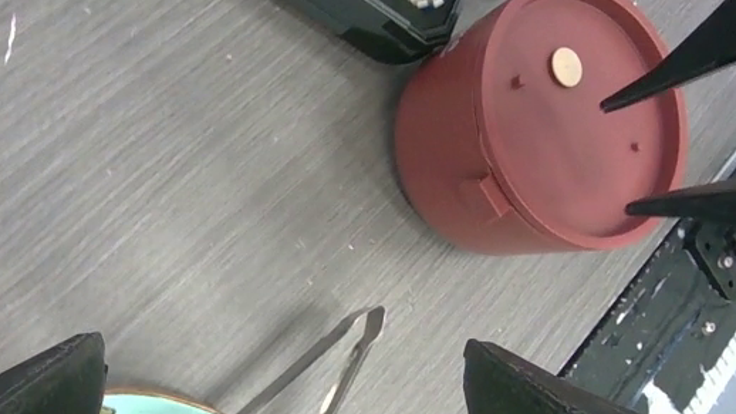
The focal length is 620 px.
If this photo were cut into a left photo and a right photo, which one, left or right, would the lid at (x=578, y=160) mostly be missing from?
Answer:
left
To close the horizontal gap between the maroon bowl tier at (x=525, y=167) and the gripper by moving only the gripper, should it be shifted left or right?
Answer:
right
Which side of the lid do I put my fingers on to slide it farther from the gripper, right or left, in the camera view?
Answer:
left
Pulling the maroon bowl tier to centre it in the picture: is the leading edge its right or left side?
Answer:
left
